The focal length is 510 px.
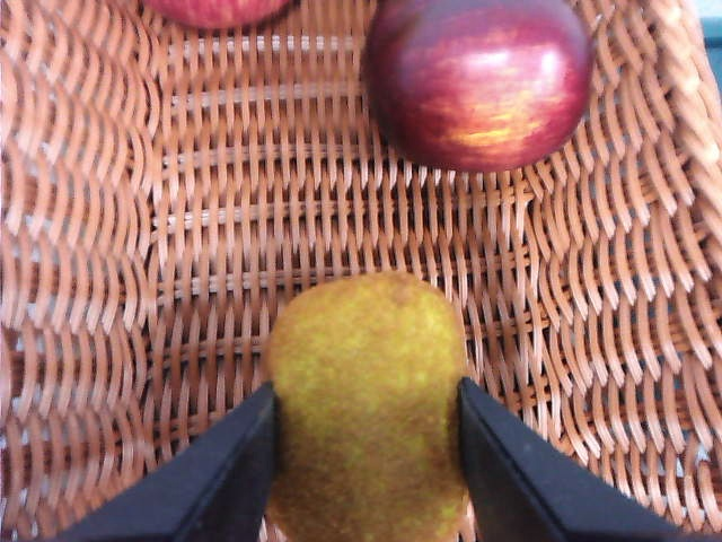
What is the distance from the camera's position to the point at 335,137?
0.182 m

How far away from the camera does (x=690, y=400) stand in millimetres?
132

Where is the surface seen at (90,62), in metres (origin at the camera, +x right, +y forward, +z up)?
(-0.083, 0.154, 0.062)

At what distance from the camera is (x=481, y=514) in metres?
0.102

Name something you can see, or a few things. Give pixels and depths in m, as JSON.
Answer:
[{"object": "golden oval fruit", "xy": [368, 394], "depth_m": 0.108}, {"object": "red-yellow apple", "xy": [481, 78], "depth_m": 0.134}]

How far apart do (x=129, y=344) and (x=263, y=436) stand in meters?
0.070

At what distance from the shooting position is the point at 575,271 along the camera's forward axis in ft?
0.538

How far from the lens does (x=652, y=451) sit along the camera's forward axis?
141 millimetres

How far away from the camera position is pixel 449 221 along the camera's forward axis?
0.179 m

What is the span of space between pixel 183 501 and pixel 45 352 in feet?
0.240

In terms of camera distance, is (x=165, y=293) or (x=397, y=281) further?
(x=165, y=293)

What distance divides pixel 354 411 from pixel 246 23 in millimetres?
131

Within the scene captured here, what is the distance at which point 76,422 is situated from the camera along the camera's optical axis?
0.428 ft

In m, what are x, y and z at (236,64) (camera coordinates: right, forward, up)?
(-0.048, 0.185, 0.074)

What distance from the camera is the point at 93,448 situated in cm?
13.4

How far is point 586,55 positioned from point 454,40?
0.036 meters

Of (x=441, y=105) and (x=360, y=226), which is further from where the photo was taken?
(x=360, y=226)

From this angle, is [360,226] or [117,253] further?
[360,226]
